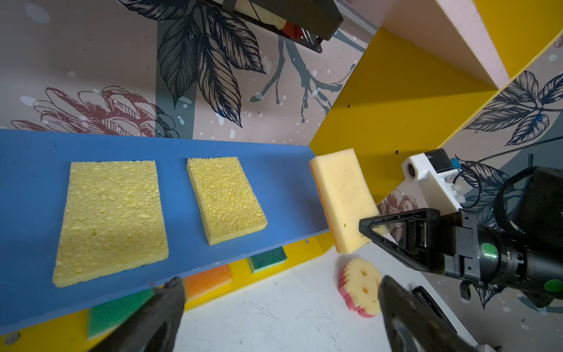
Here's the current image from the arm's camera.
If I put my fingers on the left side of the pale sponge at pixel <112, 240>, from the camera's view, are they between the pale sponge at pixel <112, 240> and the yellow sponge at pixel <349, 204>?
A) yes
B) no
B)
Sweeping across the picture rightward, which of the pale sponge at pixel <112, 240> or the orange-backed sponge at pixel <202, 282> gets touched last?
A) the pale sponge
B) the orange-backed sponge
B)
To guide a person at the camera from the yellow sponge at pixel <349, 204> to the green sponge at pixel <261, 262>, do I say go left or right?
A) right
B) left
B)
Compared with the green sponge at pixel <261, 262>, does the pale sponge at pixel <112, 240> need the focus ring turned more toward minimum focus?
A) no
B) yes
B)
